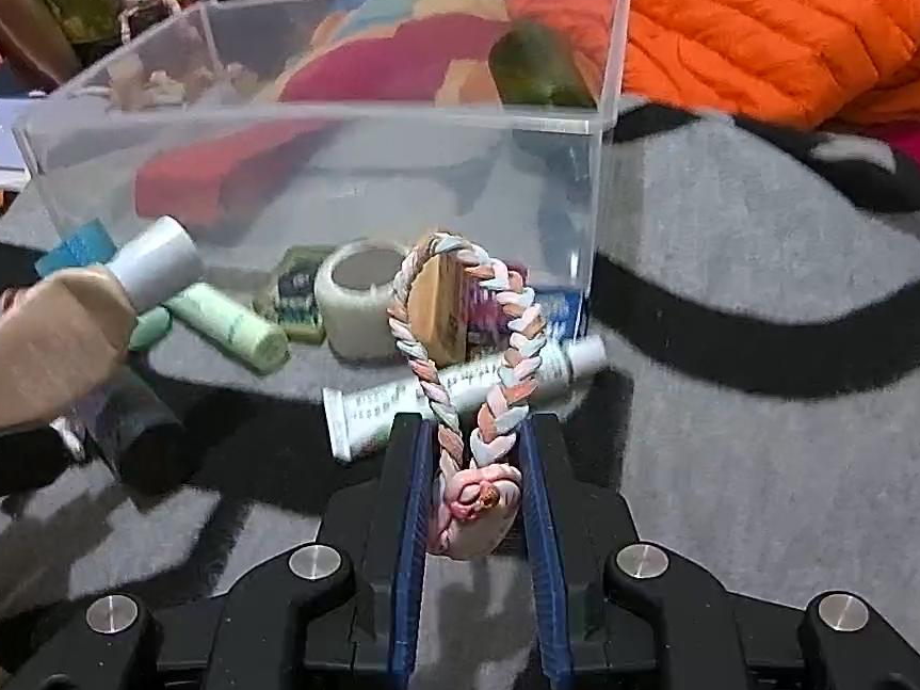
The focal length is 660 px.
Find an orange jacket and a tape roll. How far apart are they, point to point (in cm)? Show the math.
Orange jacket: pixel (785, 11), depth ~ 46.2 cm
Tape roll: pixel (352, 285), depth ~ 21.6 cm
Gap across the image ~ 37.0 cm
Depth gap = 46.2 - 21.6 = 24.6 cm
Distance = sqrt(gap across the image**2 + depth gap**2) = sqrt(37.0**2 + 24.6**2) = 44.4 cm
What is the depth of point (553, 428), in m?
0.114
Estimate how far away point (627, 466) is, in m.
0.175
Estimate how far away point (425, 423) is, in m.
0.116
